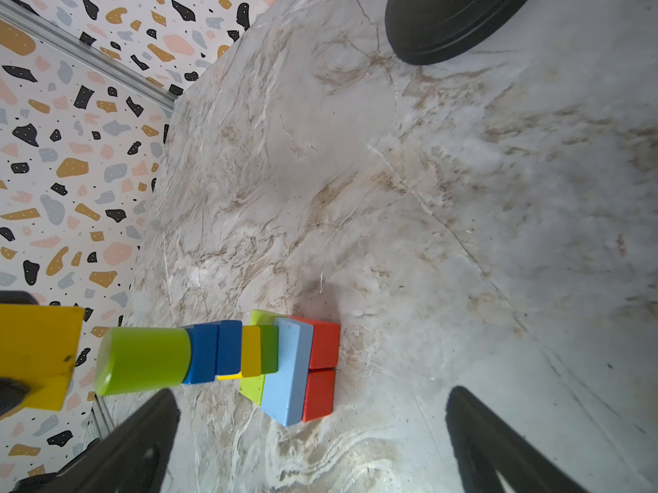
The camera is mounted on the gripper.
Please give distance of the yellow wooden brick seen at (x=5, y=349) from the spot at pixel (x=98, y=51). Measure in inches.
32.3 inches
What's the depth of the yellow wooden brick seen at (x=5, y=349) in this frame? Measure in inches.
3.6 inches
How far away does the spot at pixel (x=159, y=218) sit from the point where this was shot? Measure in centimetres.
59.1 centimetres
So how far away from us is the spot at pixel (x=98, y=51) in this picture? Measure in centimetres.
61.6 centimetres
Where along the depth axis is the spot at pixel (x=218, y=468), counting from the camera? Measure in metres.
0.280 metres
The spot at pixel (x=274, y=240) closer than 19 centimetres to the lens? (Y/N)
N
